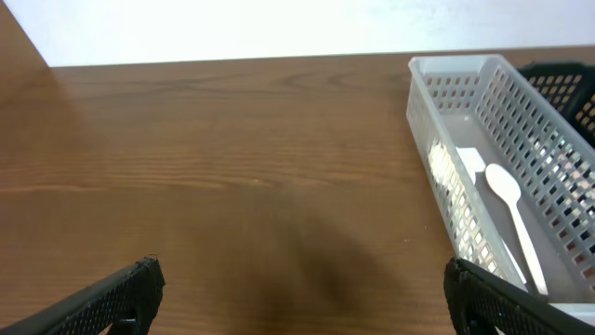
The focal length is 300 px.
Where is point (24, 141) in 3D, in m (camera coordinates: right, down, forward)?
(-0.435, -0.041, 0.471)

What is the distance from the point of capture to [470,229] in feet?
0.88

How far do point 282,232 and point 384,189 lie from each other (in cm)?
13.6

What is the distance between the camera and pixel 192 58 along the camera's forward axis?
62.5 centimetres

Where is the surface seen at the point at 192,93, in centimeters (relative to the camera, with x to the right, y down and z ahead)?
(-19.4, -13.5, 54.5)

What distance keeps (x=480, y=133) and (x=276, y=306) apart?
36.3cm

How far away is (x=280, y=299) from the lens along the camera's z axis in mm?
285

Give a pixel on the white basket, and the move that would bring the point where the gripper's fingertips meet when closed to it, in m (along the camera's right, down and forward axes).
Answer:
(423, 111), offset (0.153, -0.104, 0.276)

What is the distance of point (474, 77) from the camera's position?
0.42m

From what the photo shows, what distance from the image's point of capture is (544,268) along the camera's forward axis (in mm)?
292

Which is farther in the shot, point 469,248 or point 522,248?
point 522,248

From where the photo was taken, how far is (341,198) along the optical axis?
36.4cm

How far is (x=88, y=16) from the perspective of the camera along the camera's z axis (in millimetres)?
567

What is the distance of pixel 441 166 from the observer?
0.33m

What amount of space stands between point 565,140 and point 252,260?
0.34 metres

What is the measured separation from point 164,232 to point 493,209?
1.231ft

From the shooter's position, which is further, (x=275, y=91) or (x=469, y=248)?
(x=275, y=91)

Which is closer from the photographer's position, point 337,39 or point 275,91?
point 275,91
